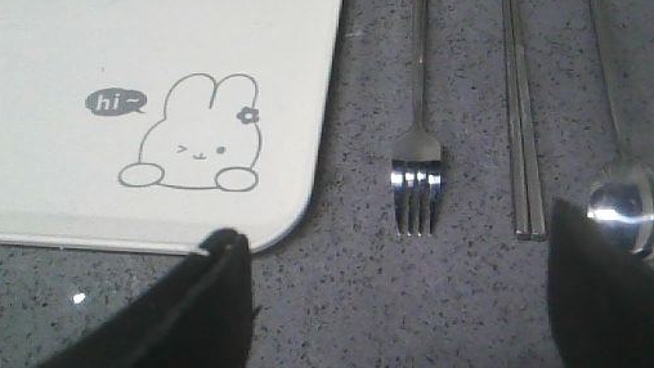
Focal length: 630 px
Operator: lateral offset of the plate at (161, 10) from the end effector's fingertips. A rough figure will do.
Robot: Roughly 14 cm left.
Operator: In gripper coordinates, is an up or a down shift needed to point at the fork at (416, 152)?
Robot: You'd move down.
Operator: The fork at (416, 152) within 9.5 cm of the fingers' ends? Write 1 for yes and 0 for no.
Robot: 0
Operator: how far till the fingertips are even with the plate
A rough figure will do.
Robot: Approximately 27 cm.
